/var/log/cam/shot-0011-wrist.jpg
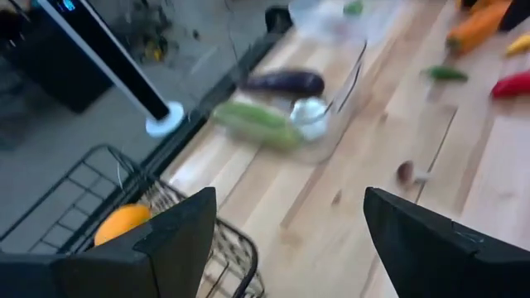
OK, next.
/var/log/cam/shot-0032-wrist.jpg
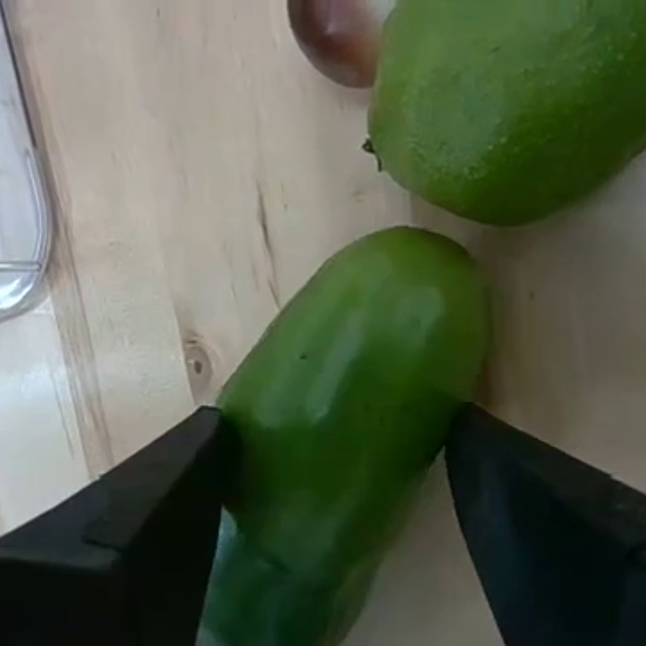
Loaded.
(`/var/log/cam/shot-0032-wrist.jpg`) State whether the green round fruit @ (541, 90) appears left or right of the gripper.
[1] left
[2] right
[2]
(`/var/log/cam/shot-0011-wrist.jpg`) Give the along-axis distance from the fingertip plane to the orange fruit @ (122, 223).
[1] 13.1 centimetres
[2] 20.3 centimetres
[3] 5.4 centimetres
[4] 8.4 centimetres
[2]
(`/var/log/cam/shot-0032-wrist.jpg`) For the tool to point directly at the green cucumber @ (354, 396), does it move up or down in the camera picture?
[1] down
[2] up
[2]
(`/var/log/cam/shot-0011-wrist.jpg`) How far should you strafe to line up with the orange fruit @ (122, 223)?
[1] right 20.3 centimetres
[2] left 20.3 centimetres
[2]
